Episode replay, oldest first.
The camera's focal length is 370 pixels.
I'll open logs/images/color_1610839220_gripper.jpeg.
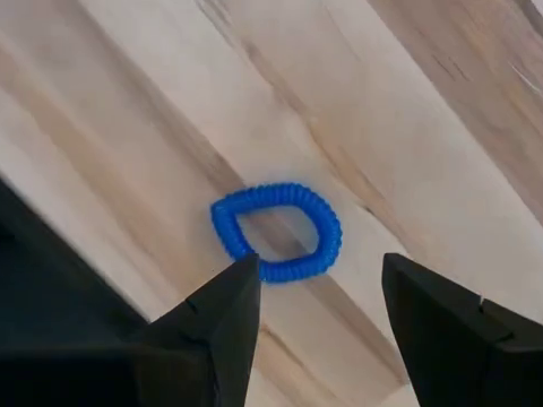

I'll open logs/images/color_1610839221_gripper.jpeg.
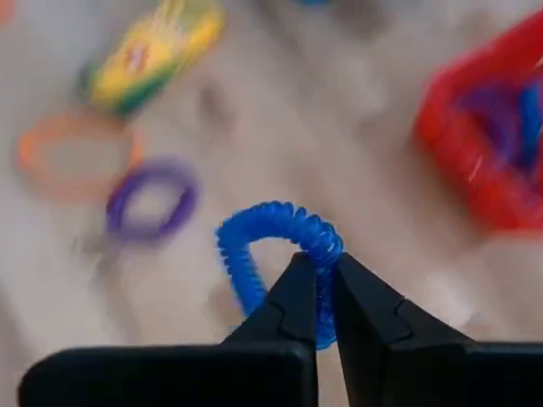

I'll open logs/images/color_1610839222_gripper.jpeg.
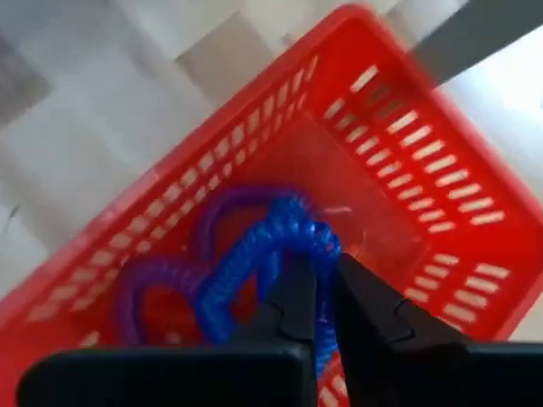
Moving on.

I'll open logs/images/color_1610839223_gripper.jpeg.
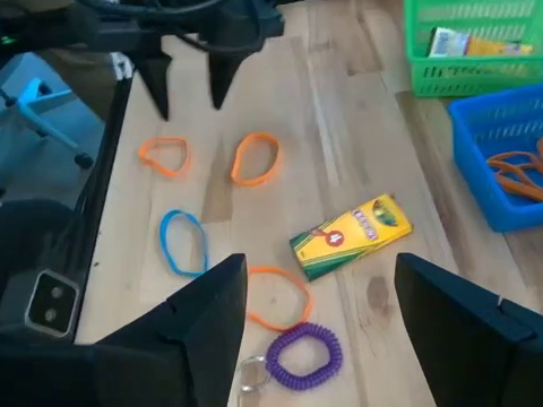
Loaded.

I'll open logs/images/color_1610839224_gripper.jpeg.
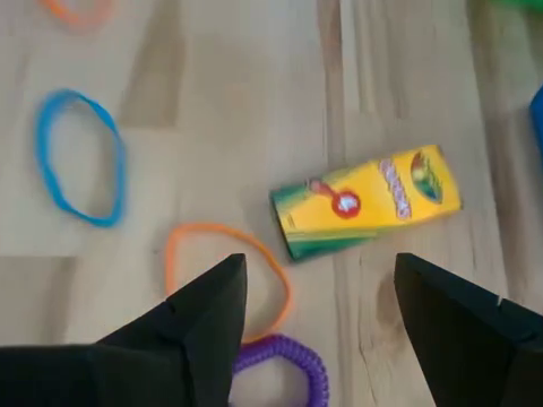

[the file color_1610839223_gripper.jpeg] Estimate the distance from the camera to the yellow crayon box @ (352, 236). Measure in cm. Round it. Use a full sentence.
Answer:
The estimated depth of the yellow crayon box @ (352, 236) from the camera is 30 cm.
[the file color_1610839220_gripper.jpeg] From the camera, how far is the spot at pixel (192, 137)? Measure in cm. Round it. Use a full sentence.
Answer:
The spot at pixel (192, 137) is at a depth of 17 cm.
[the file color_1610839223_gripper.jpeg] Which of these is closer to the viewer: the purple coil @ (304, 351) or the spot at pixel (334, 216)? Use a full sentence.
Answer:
Of the spot at pixel (334, 216) and the purple coil @ (304, 351), the one nearer the lens is the purple coil @ (304, 351).
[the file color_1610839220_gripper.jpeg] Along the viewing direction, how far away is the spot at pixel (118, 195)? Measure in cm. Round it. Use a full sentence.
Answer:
From the look of it, the spot at pixel (118, 195) is 19 cm from the camera.
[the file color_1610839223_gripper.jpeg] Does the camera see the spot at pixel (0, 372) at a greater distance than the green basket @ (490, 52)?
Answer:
No.
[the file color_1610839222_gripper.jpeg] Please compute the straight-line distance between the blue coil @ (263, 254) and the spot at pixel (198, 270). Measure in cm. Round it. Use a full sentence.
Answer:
The blue coil @ (263, 254) and the spot at pixel (198, 270) are 3 cm apart.
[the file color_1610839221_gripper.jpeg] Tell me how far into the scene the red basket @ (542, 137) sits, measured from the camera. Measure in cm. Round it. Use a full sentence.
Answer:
The range from the camera to the red basket @ (542, 137) is 22 cm.
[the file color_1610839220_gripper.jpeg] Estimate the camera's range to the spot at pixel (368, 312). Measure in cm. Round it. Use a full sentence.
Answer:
The estimated depth of the spot at pixel (368, 312) from the camera is 18 cm.
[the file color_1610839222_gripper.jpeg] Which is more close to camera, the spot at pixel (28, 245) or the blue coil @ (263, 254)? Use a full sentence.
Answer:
Between the spot at pixel (28, 245) and the blue coil @ (263, 254), the one that comes first in depth is the blue coil @ (263, 254).
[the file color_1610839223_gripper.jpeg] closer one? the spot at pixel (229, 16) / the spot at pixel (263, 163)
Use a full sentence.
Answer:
Comparing the spot at pixel (229, 16) with the spot at pixel (263, 163), the nearer to the camera is the spot at pixel (229, 16).
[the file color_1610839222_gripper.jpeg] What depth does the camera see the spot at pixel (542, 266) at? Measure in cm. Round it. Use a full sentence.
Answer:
The estimated depth of the spot at pixel (542, 266) from the camera is 12 cm.
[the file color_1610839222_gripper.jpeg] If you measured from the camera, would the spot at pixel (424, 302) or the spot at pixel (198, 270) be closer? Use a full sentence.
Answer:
Looking at the spot at pixel (424, 302) and the spot at pixel (198, 270), the camera sits closer to the spot at pixel (198, 270).
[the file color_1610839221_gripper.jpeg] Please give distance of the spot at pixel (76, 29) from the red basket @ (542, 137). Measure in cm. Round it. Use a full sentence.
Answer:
A straight line from the spot at pixel (76, 29) to the red basket @ (542, 137) would be 32 cm long.
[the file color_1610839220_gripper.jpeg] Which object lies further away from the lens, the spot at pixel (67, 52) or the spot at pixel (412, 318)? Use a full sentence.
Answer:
When the spot at pixel (67, 52) and the spot at pixel (412, 318) are compared by camera distance, the farther is the spot at pixel (67, 52).
